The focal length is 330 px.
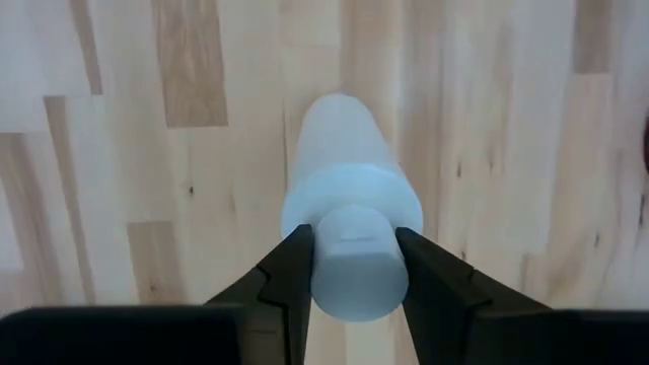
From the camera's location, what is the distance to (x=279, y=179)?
0.862 feet

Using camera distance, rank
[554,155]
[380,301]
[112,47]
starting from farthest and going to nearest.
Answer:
1. [554,155]
2. [112,47]
3. [380,301]

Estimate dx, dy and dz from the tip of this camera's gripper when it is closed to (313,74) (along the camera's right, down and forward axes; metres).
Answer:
(-0.019, -0.101, 0.138)

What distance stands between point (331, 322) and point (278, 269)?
24.2 centimetres

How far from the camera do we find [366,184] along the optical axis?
0.106 metres

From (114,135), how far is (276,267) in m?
0.238

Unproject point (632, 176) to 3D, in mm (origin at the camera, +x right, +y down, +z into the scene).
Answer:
(257, -6, 274)

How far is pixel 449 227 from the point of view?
10.92 inches

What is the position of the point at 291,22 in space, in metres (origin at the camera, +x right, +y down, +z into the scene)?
(-0.025, -0.117, 0.239)

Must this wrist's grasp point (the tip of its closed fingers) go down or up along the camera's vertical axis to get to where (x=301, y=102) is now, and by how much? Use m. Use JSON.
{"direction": "up", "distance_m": 0.080}

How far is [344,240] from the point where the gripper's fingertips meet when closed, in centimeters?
2.1

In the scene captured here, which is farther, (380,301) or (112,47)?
(112,47)

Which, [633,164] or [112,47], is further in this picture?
[633,164]

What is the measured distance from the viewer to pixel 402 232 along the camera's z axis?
0.098 metres

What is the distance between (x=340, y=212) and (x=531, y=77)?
23.7 centimetres

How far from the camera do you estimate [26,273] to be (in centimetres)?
27.0

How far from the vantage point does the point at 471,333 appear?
59 millimetres

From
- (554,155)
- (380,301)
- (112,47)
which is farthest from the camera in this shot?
(554,155)

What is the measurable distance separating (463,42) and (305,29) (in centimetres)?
11.9

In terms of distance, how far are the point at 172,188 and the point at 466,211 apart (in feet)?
0.789

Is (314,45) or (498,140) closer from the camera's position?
(314,45)

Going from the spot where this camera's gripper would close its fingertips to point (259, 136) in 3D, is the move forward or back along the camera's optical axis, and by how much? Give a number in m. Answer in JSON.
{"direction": "forward", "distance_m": 0.146}

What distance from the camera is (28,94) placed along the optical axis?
24.2 cm

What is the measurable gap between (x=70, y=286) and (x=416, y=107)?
1.050 ft

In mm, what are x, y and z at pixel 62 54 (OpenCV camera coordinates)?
(-191, -94, 237)

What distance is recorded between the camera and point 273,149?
0.845 ft

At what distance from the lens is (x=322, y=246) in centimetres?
9.1
